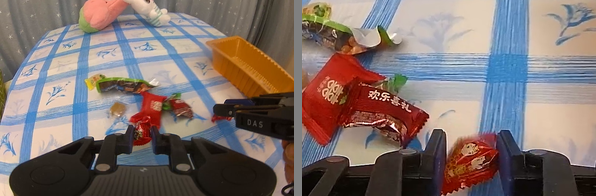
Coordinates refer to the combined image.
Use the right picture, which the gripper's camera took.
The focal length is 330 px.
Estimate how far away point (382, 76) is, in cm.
22.1
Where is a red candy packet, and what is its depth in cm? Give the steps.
Position in the image: (470, 158)
Endpoints: (463, 137), (473, 185)
Apparent span = √((473 - 463)² + (185 - 137)²) = 49 px
Real span ≈ 2.1 cm
Depth = focal length × real span / apparent span = 330 × 2.1 / 49 = 14.1 cm
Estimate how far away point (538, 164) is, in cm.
9.6
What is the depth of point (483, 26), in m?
0.266
